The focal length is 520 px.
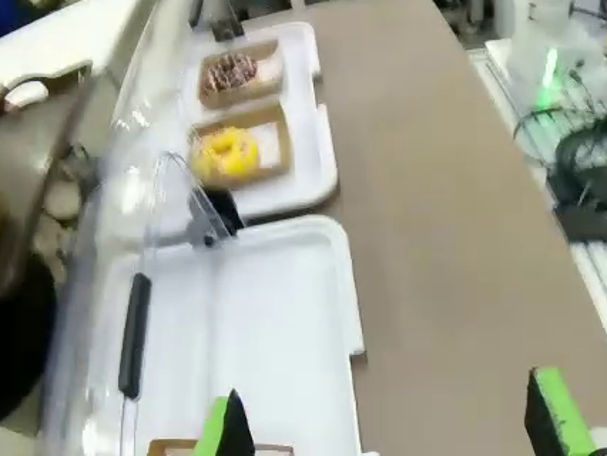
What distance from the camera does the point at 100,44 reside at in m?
1.178

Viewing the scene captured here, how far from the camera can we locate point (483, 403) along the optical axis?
1.433 feet

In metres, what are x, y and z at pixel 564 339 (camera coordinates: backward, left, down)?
(-0.455, -0.257, 0.110)

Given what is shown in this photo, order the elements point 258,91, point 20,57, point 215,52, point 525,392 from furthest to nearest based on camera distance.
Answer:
1. point 20,57
2. point 215,52
3. point 258,91
4. point 525,392

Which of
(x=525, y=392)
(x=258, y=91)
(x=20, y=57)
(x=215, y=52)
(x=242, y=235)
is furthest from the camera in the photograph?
(x=20, y=57)

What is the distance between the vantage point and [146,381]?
528 mm

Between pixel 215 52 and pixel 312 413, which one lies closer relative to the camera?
pixel 312 413

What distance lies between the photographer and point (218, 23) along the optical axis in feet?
2.867

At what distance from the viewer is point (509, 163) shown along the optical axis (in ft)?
2.026

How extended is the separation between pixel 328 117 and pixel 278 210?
0.202 meters

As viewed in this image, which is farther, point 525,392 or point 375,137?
point 375,137

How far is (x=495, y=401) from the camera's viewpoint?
1.428 feet

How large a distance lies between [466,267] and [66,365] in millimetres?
405

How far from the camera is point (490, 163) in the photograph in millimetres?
622

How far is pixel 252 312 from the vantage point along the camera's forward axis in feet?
1.816

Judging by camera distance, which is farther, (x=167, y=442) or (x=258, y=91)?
(x=258, y=91)

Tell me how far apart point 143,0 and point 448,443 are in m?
1.428

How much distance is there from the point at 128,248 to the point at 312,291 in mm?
228

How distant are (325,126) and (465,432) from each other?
1.428 feet

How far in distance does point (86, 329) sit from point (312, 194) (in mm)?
335

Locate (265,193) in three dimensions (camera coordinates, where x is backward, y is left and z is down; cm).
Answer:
(-64.4, 4.7, -4.4)

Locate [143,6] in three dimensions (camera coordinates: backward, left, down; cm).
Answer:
(-139.5, 48.4, -65.8)

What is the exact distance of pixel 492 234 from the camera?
555 mm
